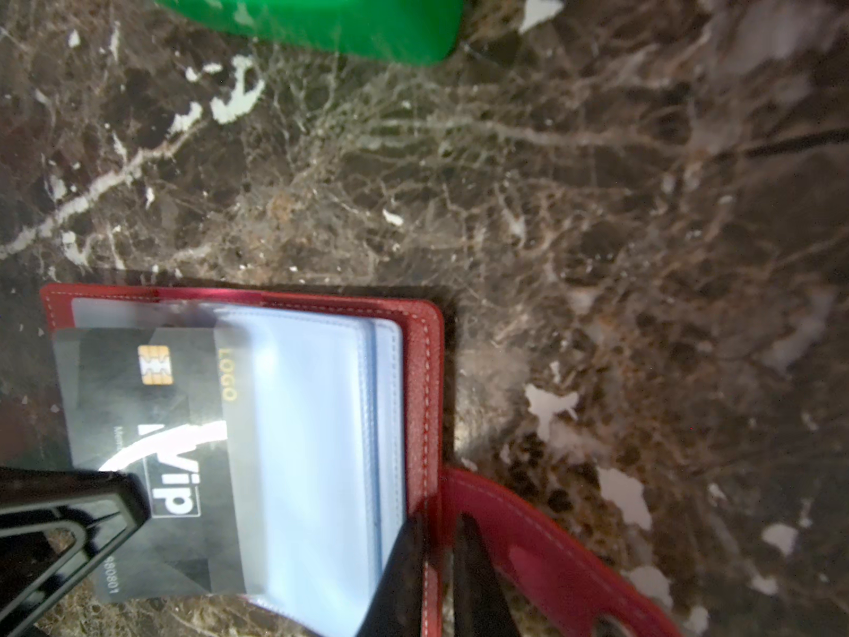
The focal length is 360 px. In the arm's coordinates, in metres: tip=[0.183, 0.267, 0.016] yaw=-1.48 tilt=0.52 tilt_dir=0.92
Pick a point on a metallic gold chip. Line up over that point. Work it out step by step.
Metallic gold chip: pixel (155, 367)
Where the gripper would land: (431, 534)
Offset right in the picture ≈ -0.081 m
Offset up in the picture ≈ 0.039 m
Picture right, in the arm's axes = (cos(yaw), sin(yaw)) = (cos(-1.48), sin(-1.48)) = (0.091, -0.996)
Picture up, in the arm's axes = (-sin(yaw), cos(yaw)) = (0.996, 0.091)
Move = offset right · picture right + offset up · picture up = -0.081 · (0.091, -0.996) + 0.039 · (0.996, 0.091) = (0.031, 0.084) m
Goal = tip + move = (0.183, 0.267) + (0.031, 0.084) = (0.214, 0.351) m
Distance to move = √(0.031² + 0.084²) = 0.090 m
Lined up before the move (within 0.02 m)? 0.090 ≥ 0.02, so no
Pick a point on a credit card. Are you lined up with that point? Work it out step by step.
Credit card: pixel (150, 441)
Where the gripper would land: (431, 534)
Offset right in the picture ≈ -0.086 m
Offset up in the picture ≈ 0.018 m
Picture right, in the arm's axes = (cos(yaw), sin(yaw)) = (cos(-1.48), sin(-1.48)) = (0.091, -0.996)
Picture up, in the arm's axes = (-sin(yaw), cos(yaw)) = (0.996, 0.091)
Move = offset right · picture right + offset up · picture up = -0.086 · (0.091, -0.996) + 0.018 · (0.996, 0.091) = (0.010, 0.087) m
Goal = tip + move = (0.183, 0.267) + (0.010, 0.087) = (0.193, 0.354) m
Distance to move = √(0.010² + 0.087²) = 0.088 m
Lined up (within 0.02 m)? 0.088 ≥ 0.02, so no
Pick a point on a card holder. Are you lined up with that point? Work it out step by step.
Card holder: pixel (426, 386)
Where the gripper would land: (431, 534)
Offset right in the picture ≈ -0.001 m
Offset up in the picture ≈ 0.038 m
Picture right, in the arm's axes = (cos(yaw), sin(yaw)) = (cos(-1.48), sin(-1.48)) = (0.091, -0.996)
Picture up, in the arm's axes = (-sin(yaw), cos(yaw)) = (0.996, 0.091)
Move = offset right · picture right + offset up · picture up = -0.001 · (0.091, -0.996) + 0.038 · (0.996, 0.091) = (0.038, 0.004) m
Goal = tip + move = (0.183, 0.267) + (0.038, 0.004) = (0.221, 0.271) m
Distance to move = √(0.038² + 0.004²) = 0.038 m
Lined up (within 0.02 m)? 0.038 ≥ 0.02, so no
